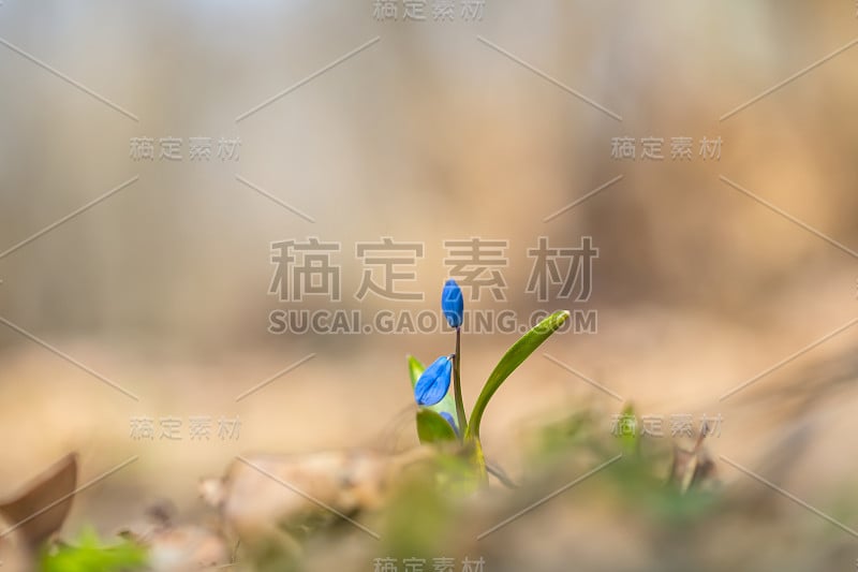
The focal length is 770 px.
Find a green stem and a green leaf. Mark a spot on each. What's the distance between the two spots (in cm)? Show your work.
Green stem: pixel (458, 383), depth: about 20.7 cm
Green leaf: pixel (513, 364), depth: about 20.2 cm
Offset in the image plane: about 1.5 cm
Depth offset = 20.7 - 20.2 = 0.5 cm
Distance = sqrt(offset in the image plane^2 + depth offset^2) = sqrt(1.5^2 + 0.5^2) = 1.6 cm
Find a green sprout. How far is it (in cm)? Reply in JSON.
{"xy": [448, 378], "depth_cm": 20.0}
